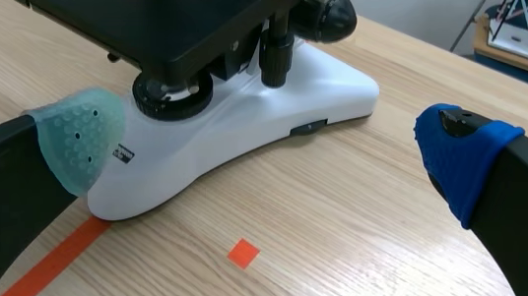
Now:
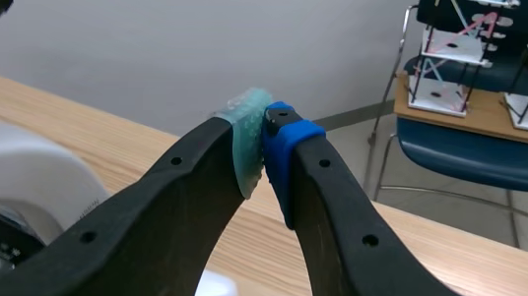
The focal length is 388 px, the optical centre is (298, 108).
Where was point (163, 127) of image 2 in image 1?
hidden
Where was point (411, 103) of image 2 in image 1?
[490, 41]
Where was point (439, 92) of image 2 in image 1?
[520, 38]
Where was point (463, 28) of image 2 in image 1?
out of view
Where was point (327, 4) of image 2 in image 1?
out of view
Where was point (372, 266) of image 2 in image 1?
on the gripper
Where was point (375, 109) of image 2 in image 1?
hidden
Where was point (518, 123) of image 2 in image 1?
out of view
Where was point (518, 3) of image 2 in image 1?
out of view
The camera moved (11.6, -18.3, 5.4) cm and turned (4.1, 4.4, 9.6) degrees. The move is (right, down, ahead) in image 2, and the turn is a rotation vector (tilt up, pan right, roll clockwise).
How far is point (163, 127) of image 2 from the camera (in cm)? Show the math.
In image 1: hidden, so can't triangulate
Estimated depth ≈ 126.6 cm
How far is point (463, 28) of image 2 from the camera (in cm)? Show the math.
In image 1: out of view, so can't triangulate
Estimated depth ≈ 109.9 cm
